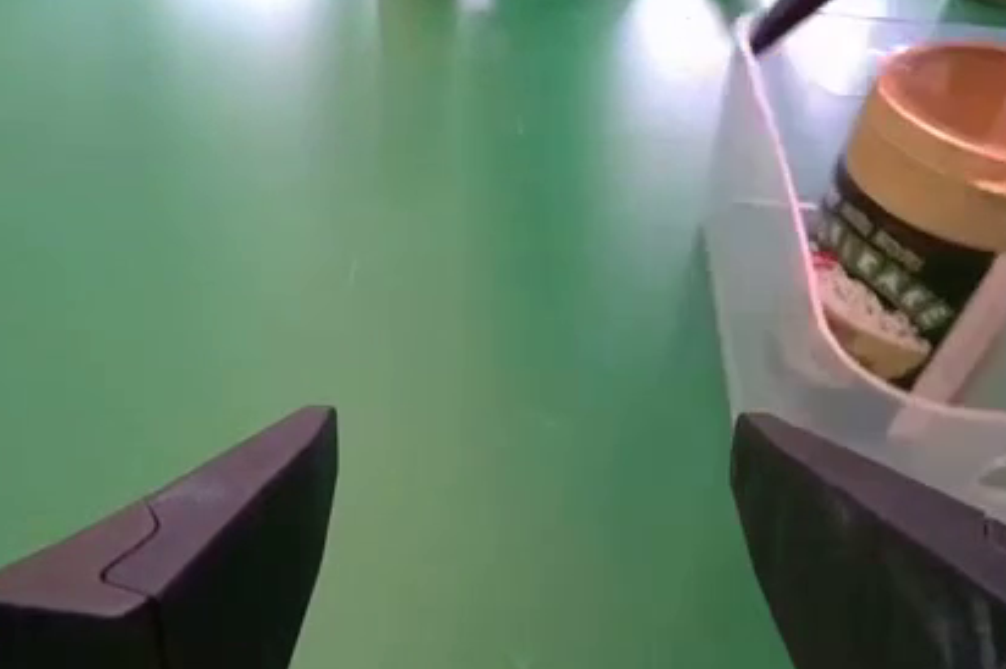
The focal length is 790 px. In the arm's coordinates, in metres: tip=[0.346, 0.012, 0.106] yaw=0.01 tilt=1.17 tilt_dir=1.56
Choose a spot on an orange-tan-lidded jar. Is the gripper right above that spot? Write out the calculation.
Orange-tan-lidded jar: at (948, 198)
Spot straight below the gripper: below the image
Gap right in the image ≈ 0.113 m
Gap up in the image ≈ 0.095 m
Image right, in the arm's axes = (cos(yaw), sin(yaw)) = (cos(0.01), sin(0.01)) = (1.000, 0.010)
Image up, in the arm's axes = (-sin(yaw), cos(yaw)) = (-0.010, 1.000)
Move = gap right × image right + gap up × image up = 0.113 × (1.000, 0.010) + 0.095 × (-0.010, 1.000) = (0.112, 0.096) m
Goal = tip + move = (0.346, 0.012) + (0.112, 0.096) = (0.458, 0.108) m
Distance to move = √(0.112² + 0.096²) = 0.148 m
Lined up (within 0.02 m)? 0.148 ≥ 0.02, so no
